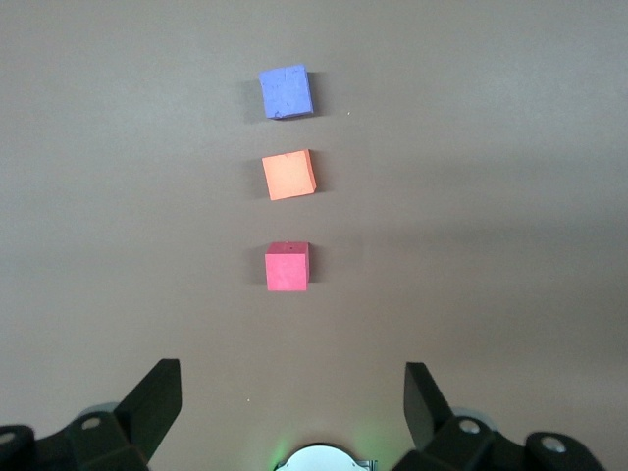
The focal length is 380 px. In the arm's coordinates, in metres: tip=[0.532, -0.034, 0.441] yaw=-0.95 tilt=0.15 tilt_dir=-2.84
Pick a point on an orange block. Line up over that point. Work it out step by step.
Orange block: pixel (288, 172)
Going straight down, the gripper lands at: (323, 213)
Offset right in the picture: about -0.045 m
Offset up in the picture: about 0.069 m
Picture right, in the arm's axes = (cos(yaw), sin(yaw)) = (cos(-0.95), sin(-0.95)) = (0.582, -0.813)
Picture up, in the arm's axes = (-sin(yaw), cos(yaw)) = (0.813, 0.582)
Move = offset right * picture right + offset up * picture up = -0.045 * (0.582, -0.813) + 0.069 * (0.813, 0.582) = (0.030, 0.077) m
New position = tip + move = (0.532, -0.034) + (0.030, 0.077) = (0.562, 0.043) m
Length of the move = sqrt(0.030^2 + 0.077^2) = 0.083 m
Already lined up (within 0.02 m)? 0.083 >= 0.02, so no
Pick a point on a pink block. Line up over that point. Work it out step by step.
Pink block: pixel (287, 257)
Going straight down, the gripper lands at: (323, 213)
Offset right in the picture: about -0.054 m
Offset up in the picture: about -0.055 m
Picture right, in the arm's axes = (cos(yaw), sin(yaw)) = (cos(-0.95), sin(-0.95)) = (0.582, -0.813)
Picture up, in the arm's axes = (-sin(yaw), cos(yaw)) = (0.813, 0.582)
Move = offset right * picture right + offset up * picture up = -0.054 * (0.582, -0.813) + (-0.055) * (0.813, 0.582) = (-0.076, 0.012) m
New position = tip + move = (0.532, -0.034) + (-0.076, 0.012) = (0.456, -0.022) m
Length of the move = sqrt((-0.076)^2 + 0.012^2) = 0.077 m
Already lined up (within 0.02 m)? 0.077 >= 0.02, so no
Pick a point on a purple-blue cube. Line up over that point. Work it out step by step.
Purple-blue cube: pixel (285, 85)
Going straight down, the gripper lands at: (323, 213)
Offset right in the picture: about -0.046 m
Offset up in the picture: about 0.182 m
Picture right, in the arm's axes = (cos(yaw), sin(yaw)) = (cos(-0.95), sin(-0.95)) = (0.582, -0.813)
Picture up, in the arm's axes = (-sin(yaw), cos(yaw)) = (0.813, 0.582)
Move = offset right * picture right + offset up * picture up = -0.046 * (0.582, -0.813) + 0.182 * (0.813, 0.582) = (0.121, 0.143) m
New position = tip + move = (0.532, -0.034) + (0.121, 0.143) = (0.653, 0.109) m
Length of the move = sqrt(0.121^2 + 0.143^2) = 0.187 m
Already lined up (within 0.02 m)? 0.187 >= 0.02, so no
